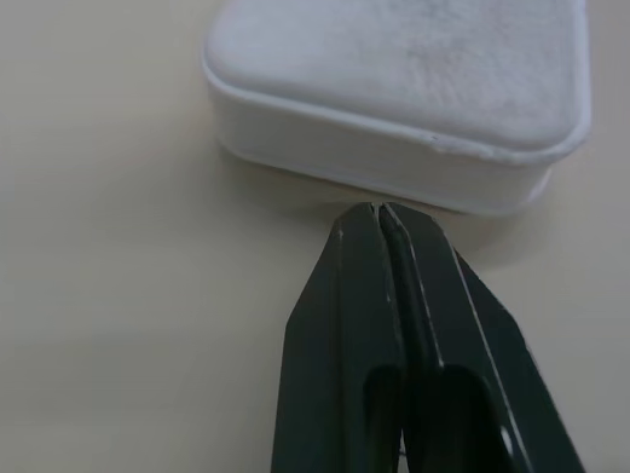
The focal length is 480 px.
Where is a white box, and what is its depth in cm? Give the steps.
Location: (398, 52)
Edges: (203, 53), (587, 53)
Apparent span = 587 − 203 = 384 px
Real span ≈ 7.5 cm
Depth = focal length × real span ÷ apparent span = 480 × 7.5 ÷ 384 = 9.4 cm
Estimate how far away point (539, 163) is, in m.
0.084
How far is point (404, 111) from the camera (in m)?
0.083
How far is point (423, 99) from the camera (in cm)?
8.4
